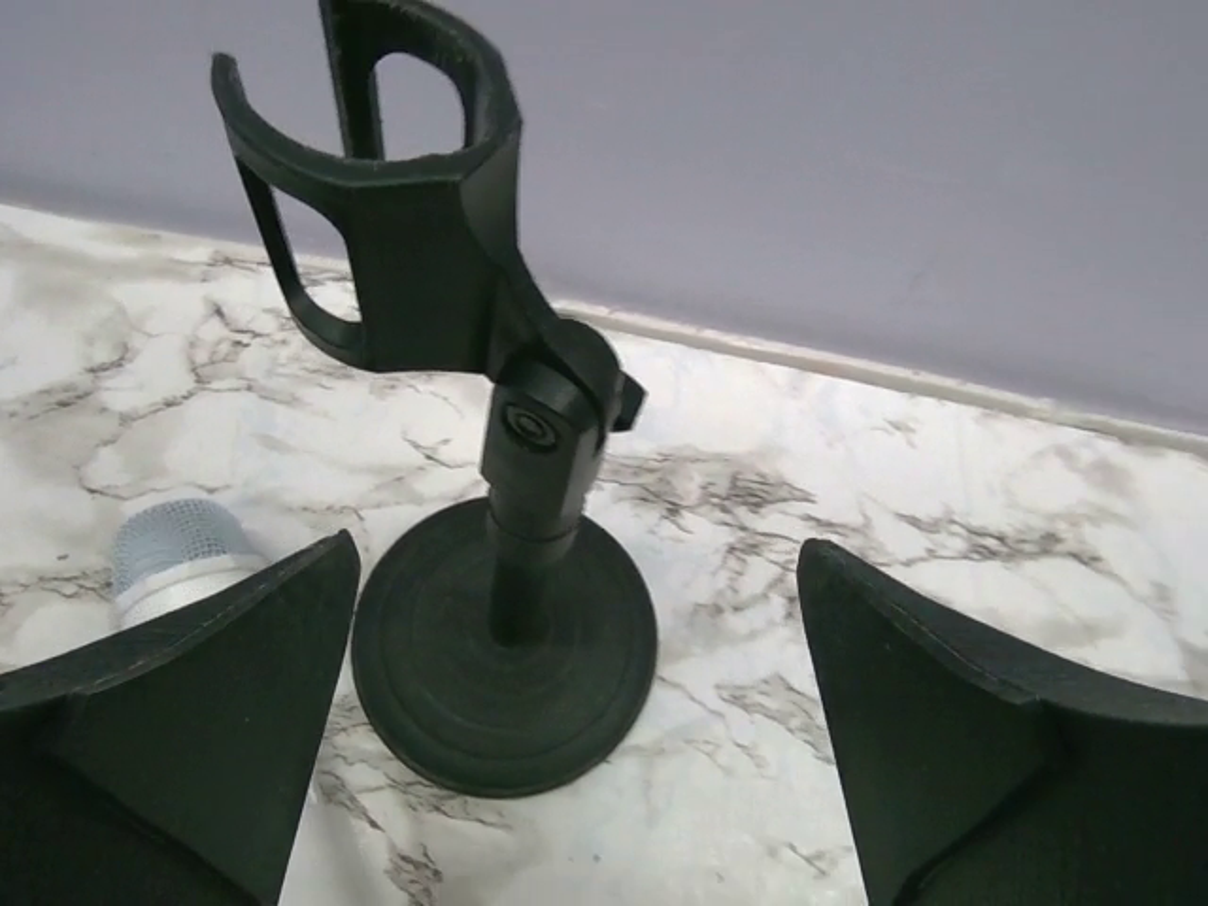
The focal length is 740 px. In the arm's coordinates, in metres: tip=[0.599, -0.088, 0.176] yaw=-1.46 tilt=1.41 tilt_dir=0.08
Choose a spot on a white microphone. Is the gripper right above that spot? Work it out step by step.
White microphone: pixel (182, 552)
Spot straight below the gripper: (522, 702)
Gap right in the picture ≈ -0.116 m
Gap up in the picture ≈ 0.037 m
Picture right, in the arm's axes = (cos(yaw), sin(yaw)) = (cos(-1.46), sin(-1.46)) = (0.111, -0.994)
Picture up, in the arm's axes = (-sin(yaw), cos(yaw)) = (0.994, 0.111)
Move = gap right × picture right + gap up × picture up = -0.116 × (0.111, -0.994) + 0.037 × (0.994, 0.111) = (0.024, 0.119) m
Goal = tip + move = (0.599, -0.088) + (0.024, 0.119) = (0.623, 0.031) m
Length of the move = √(0.024² + 0.119²) = 0.121 m
Lined up (within 0.02 m)? 0.121 ≥ 0.02, so no
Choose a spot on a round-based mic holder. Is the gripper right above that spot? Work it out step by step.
Round-based mic holder: pixel (504, 633)
Spot straight below the gripper: (522, 702)
Gap right in the picture ≈ -0.009 m
Gap up in the picture ≈ 0.021 m
Picture right, in the arm's axes = (cos(yaw), sin(yaw)) = (cos(-1.46), sin(-1.46)) = (0.111, -0.994)
Picture up, in the arm's axes = (-sin(yaw), cos(yaw)) = (0.994, 0.111)
Move = gap right × picture right + gap up × picture up = -0.009 × (0.111, -0.994) + 0.021 × (0.994, 0.111) = (0.020, 0.011) m
Goal = tip + move = (0.599, -0.088) + (0.020, 0.011) = (0.619, -0.077) m
Length of the move = √(0.020² + 0.011²) = 0.023 m
Lined up (within 0.02 m)? 0.023 ≥ 0.02, so no
